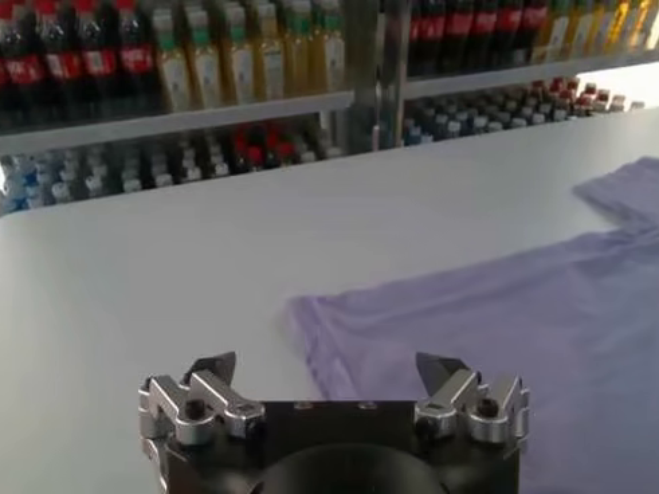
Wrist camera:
- Report the depth value at the shirt at (541, 336). Give it in cm.
- 32.3 cm.
- Report the depth value at the spot at pixel (181, 122). Give it in cm.
- 95.9 cm.
- Report the depth value at the spot at pixel (572, 465). Give it in cm.
- 24.5 cm.
- Report the depth value at the spot at pixel (133, 255). Give it in cm.
- 40.2 cm.
- Report the depth value at the spot at pixel (50, 356). Give it in cm.
- 30.2 cm.
